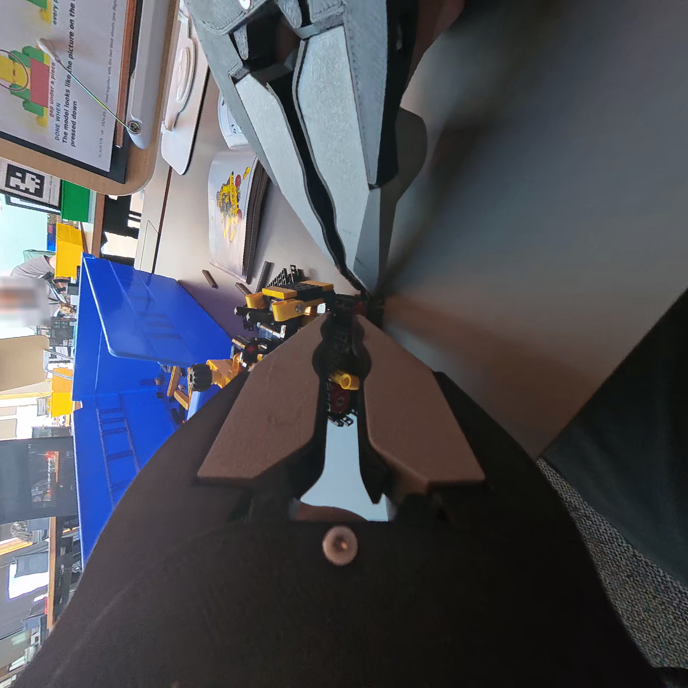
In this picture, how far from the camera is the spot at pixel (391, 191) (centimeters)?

~11 centimeters

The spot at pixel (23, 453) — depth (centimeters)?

~111 centimeters

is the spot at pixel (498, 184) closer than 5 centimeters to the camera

no

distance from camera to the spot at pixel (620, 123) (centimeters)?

~9 centimeters

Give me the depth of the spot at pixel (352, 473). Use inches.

~7 inches

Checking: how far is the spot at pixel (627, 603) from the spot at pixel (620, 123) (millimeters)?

~961 millimeters

